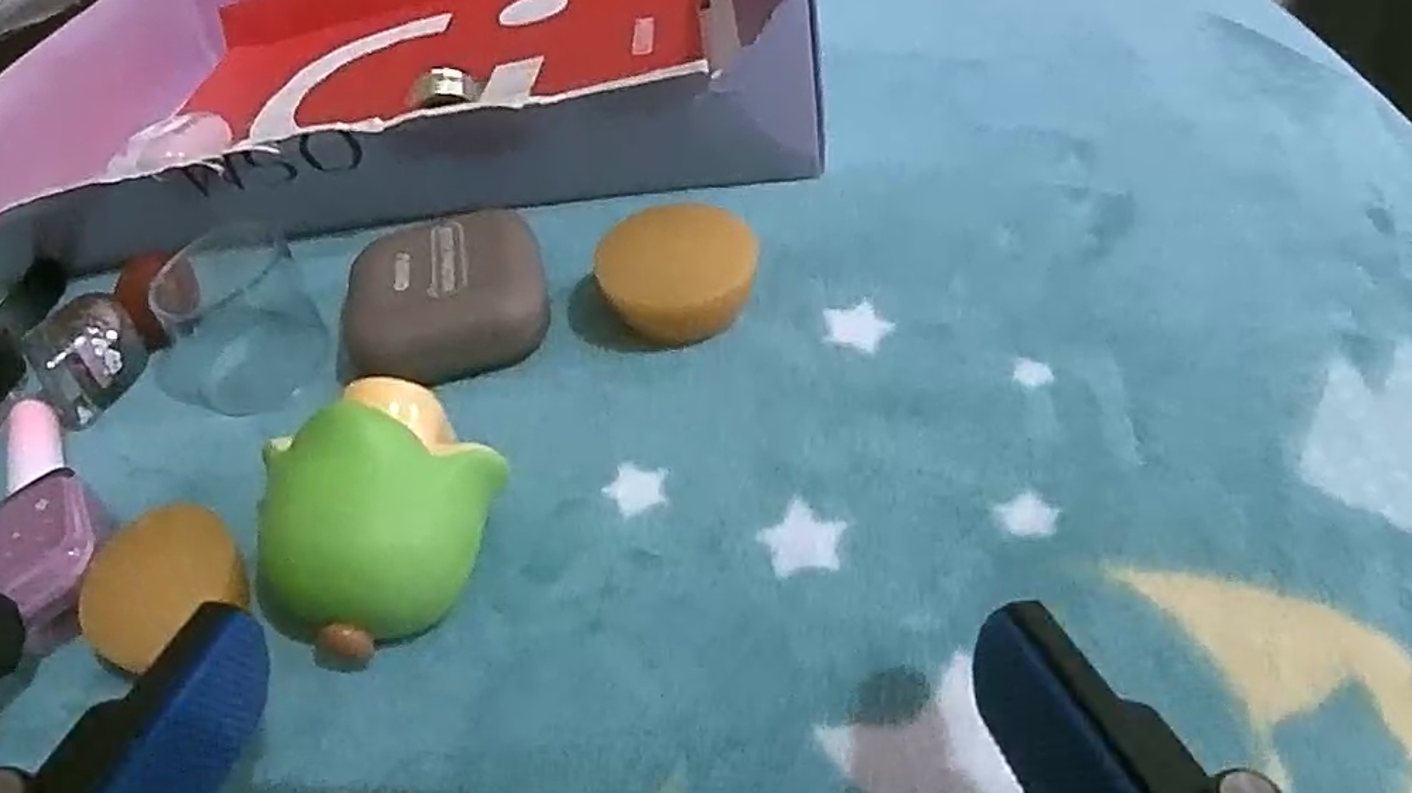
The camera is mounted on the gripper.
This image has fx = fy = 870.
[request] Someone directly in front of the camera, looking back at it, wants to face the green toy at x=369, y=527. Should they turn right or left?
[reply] right
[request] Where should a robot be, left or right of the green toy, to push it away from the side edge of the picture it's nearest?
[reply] left
